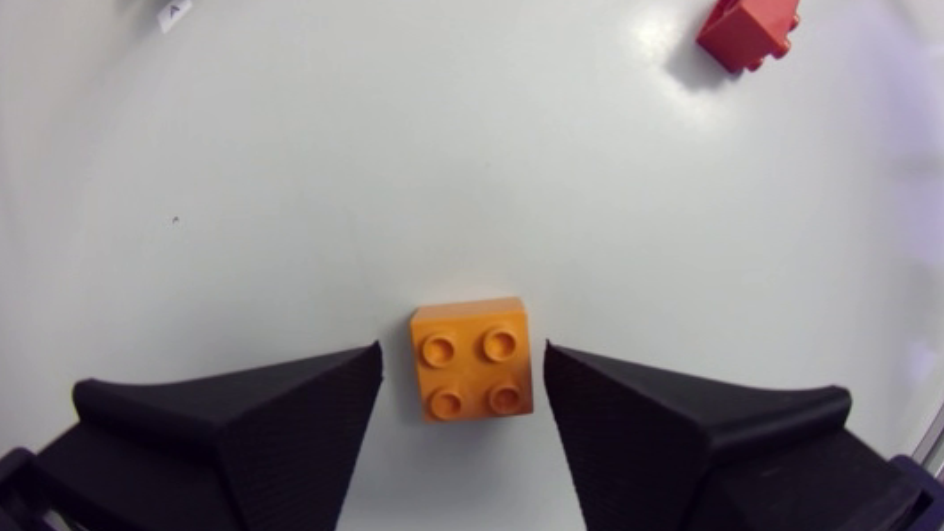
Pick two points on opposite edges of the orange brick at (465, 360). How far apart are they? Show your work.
Real span ≈ 2.9 cm
Edge pixels: (415, 366), (528, 354)
Span in pixels = √((528 − 415)² + (366 − 354)²) = 114 px
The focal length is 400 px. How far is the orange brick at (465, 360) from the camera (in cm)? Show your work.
Distance = focal length × real span / span in pixels = 400 × 2.9 / 114 = 10.2 cm
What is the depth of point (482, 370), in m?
0.100
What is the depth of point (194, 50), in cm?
12.1
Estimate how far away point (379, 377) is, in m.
0.110
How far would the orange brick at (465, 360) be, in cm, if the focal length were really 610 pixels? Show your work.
Distance = focal length × real span / span in pixels = 610 × 2.9 / 114 = 15.5 cm
